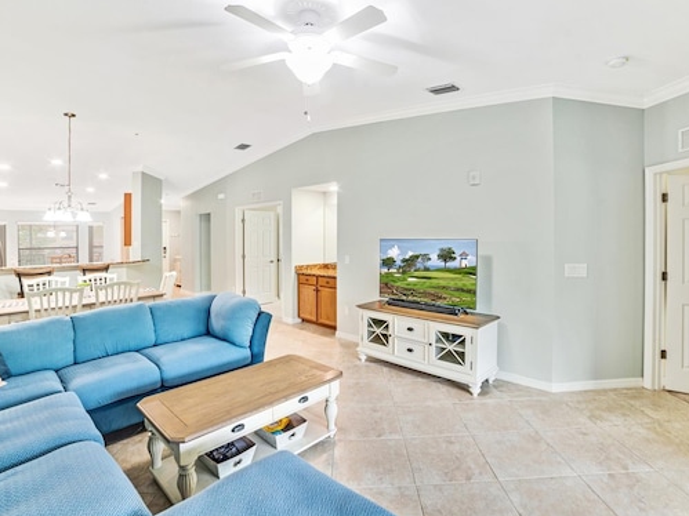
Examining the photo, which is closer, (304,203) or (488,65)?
(488,65)

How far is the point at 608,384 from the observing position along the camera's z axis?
3266 mm

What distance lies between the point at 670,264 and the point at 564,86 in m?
1.85

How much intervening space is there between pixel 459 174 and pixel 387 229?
1050mm

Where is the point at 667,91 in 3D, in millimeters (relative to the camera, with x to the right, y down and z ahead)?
(2751, -1415, 2960)

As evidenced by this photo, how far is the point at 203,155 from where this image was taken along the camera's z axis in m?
5.93

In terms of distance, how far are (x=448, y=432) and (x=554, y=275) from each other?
66.8 inches

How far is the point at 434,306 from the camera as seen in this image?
3696 millimetres

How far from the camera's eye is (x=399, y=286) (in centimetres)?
394

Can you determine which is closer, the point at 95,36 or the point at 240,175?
the point at 95,36

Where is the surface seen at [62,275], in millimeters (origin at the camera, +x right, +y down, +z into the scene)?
(-3900, 232, 5405)

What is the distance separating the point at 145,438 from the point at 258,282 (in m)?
4.82

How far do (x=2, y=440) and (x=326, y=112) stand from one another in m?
3.86

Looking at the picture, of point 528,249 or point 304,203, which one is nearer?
point 528,249

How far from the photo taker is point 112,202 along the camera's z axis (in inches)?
404

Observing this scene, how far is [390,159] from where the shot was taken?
430 centimetres

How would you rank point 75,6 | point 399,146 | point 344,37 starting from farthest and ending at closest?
point 399,146 > point 75,6 > point 344,37

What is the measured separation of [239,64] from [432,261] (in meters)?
2.44

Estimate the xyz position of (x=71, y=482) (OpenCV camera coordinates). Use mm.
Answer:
(-986, 812, 1426)

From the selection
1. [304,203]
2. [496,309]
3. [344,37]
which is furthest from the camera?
[304,203]

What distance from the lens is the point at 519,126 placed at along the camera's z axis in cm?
335

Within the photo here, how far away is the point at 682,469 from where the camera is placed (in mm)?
2120

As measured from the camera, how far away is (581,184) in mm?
3202
